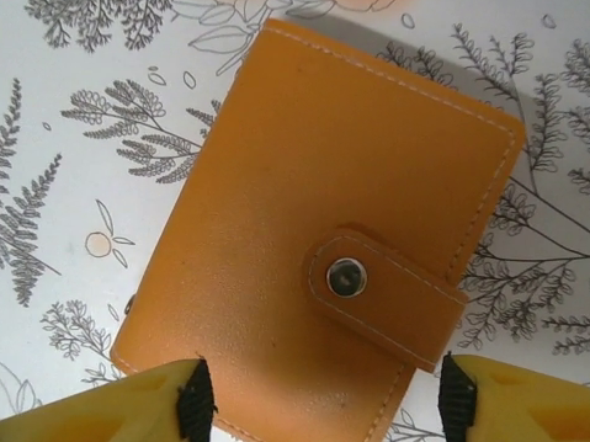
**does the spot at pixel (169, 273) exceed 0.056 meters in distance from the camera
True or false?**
True

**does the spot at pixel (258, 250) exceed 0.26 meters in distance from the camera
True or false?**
False

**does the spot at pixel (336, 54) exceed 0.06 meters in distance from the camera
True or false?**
True

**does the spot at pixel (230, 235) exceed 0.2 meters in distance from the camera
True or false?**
False

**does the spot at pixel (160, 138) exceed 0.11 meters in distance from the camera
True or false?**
True

